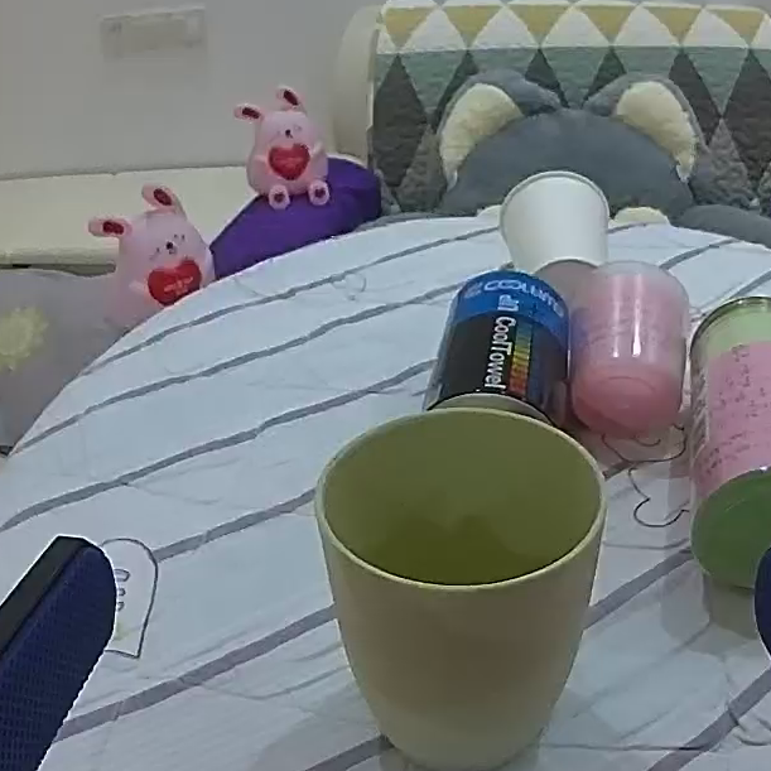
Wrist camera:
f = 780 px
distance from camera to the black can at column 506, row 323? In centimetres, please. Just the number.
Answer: 34.9
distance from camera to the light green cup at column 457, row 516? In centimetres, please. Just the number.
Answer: 23.5
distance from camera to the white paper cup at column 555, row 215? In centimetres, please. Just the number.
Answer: 45.8
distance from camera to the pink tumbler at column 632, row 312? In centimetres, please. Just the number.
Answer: 36.0
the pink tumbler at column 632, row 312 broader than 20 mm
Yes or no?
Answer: yes
